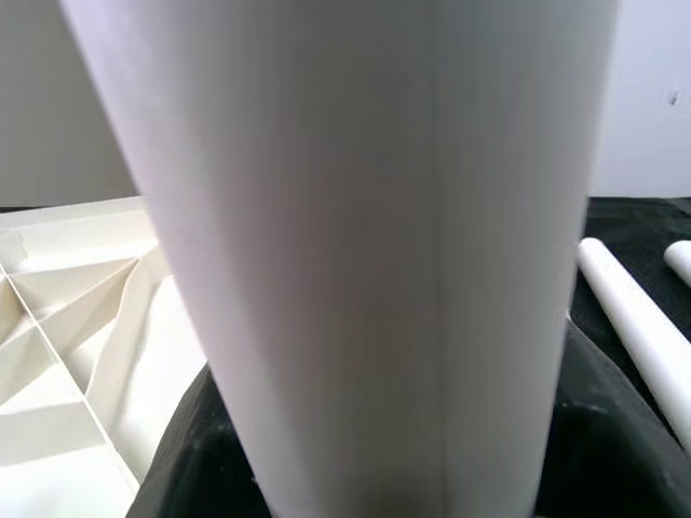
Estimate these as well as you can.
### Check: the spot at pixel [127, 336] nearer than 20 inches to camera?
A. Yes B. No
A

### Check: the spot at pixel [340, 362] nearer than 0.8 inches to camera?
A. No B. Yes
A

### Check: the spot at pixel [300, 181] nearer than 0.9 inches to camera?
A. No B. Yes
A

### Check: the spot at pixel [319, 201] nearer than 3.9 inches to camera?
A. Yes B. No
A

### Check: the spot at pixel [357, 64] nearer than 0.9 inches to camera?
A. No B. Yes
A

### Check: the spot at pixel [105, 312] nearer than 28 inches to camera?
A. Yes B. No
A

